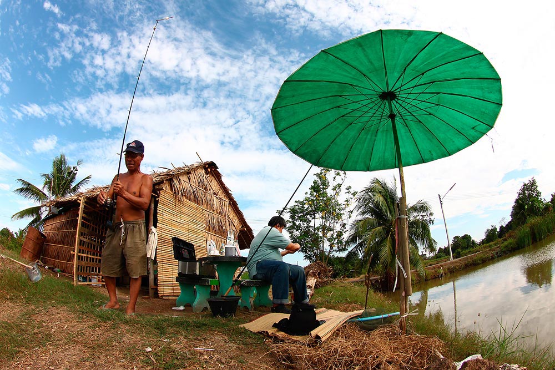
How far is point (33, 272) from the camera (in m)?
3.641
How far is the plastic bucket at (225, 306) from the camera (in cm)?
370.9
